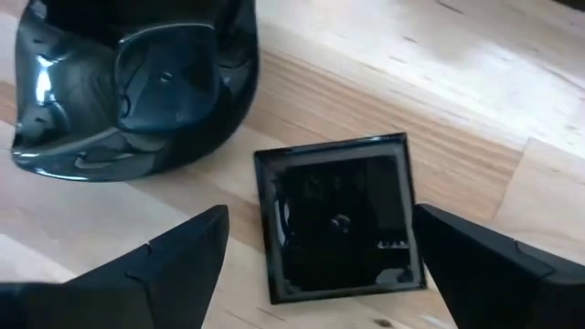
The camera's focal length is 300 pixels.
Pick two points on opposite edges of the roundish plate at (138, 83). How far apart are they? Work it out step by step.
Physical span ~ 8.5 cm
Opposite edges: (15, 90), (254, 90)
Apparent span = 254 - 15 = 239 px
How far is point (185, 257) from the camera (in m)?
0.073
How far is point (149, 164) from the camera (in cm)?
9.9
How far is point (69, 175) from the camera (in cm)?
10.1
